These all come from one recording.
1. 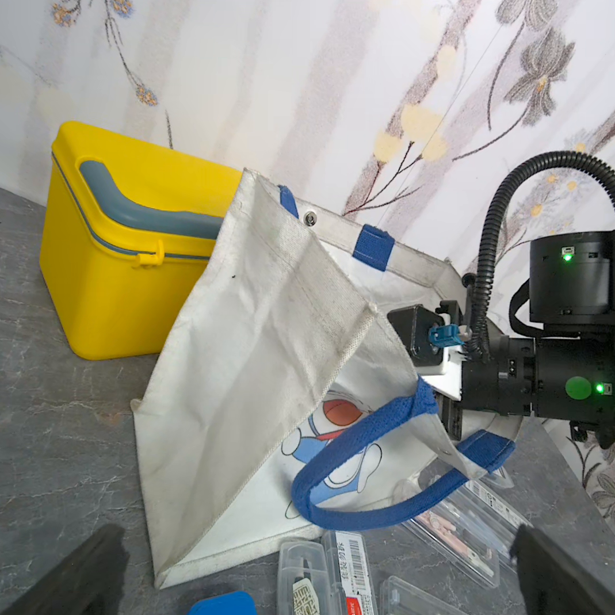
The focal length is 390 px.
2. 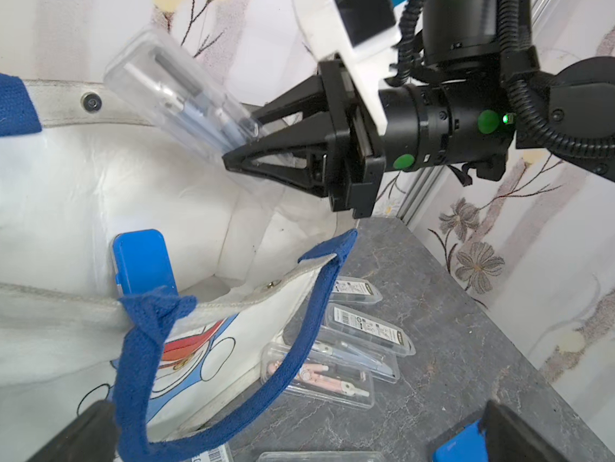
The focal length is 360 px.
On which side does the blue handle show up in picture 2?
Left

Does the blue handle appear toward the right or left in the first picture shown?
Right

